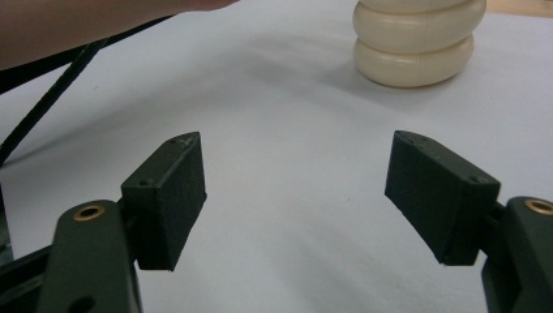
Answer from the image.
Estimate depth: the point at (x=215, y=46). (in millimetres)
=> 408 mm
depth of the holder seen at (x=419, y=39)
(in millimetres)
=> 218 mm
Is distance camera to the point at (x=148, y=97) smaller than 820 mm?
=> yes
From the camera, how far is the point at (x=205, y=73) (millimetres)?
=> 352 mm
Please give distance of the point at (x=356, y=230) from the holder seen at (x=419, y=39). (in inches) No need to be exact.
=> 6 in
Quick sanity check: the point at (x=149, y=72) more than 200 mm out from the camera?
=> yes
